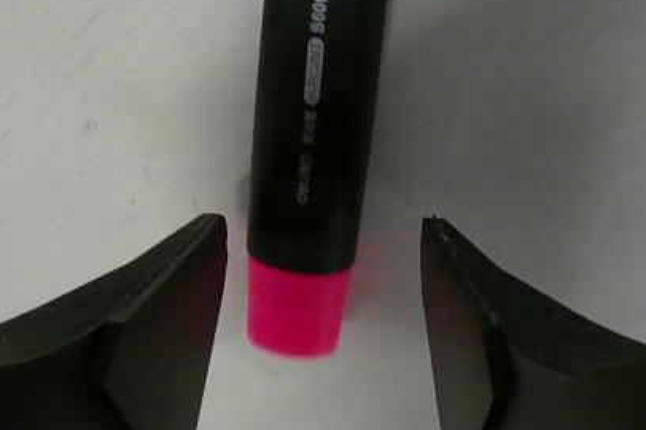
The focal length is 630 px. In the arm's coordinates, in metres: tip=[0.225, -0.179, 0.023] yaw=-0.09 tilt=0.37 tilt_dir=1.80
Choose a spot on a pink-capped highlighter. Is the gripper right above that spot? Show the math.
Pink-capped highlighter: pixel (311, 131)
Spot straight below the gripper: (320, 230)
Error right in the picture ~ -0.001 m
Error up in the picture ~ 0.028 m
Picture right, in the arm's axes = (cos(yaw), sin(yaw)) = (cos(-0.09), sin(-0.09)) = (0.996, -0.090)
Picture up, in the arm's axes = (-sin(yaw), cos(yaw)) = (0.090, 0.996)
Move = error right * picture right + error up * picture up = -0.001 * (0.996, -0.090) + 0.028 * (0.090, 0.996) = (0.002, 0.028) m
Goal = tip + move = (0.225, -0.179) + (0.002, 0.028) = (0.227, -0.151) m
Length of the move = sqrt(0.002**2 + 0.028**2) = 0.028 m
Lined up (within 0.02 m)? 0.028 >= 0.02, so no
